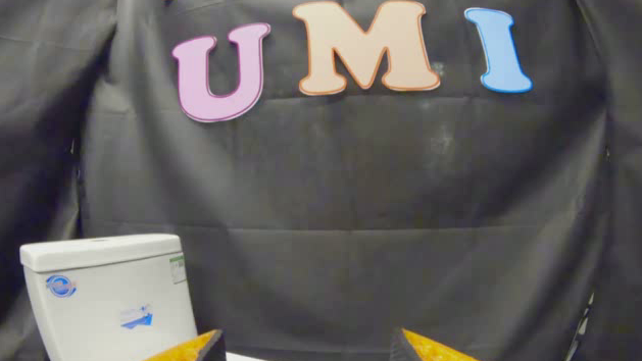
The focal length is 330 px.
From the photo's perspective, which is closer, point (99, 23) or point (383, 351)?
point (383, 351)

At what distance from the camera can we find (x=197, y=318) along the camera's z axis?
2.601 feet

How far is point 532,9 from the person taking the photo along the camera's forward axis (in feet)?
2.421

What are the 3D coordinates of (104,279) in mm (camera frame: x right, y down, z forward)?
(-377, 190, 469)

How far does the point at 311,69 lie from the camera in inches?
31.12

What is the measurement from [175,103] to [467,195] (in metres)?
0.836

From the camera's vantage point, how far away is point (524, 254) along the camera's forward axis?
727 mm

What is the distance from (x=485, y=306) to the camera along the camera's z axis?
71.9cm

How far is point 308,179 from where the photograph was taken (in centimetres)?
81.0

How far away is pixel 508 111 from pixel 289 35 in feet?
1.991

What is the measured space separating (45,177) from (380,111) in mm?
946

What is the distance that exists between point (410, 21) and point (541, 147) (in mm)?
503

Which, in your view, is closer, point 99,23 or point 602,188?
point 602,188

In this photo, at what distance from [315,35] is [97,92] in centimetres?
73.5

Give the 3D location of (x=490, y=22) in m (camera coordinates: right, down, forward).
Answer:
(0.469, -0.517, 0.750)

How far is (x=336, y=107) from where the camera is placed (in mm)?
798

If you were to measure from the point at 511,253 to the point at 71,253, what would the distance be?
950mm

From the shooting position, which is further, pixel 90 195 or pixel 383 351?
pixel 90 195

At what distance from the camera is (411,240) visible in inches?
30.28

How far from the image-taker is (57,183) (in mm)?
772

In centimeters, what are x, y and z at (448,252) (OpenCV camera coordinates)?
(31.2, 19.6, 75.5)
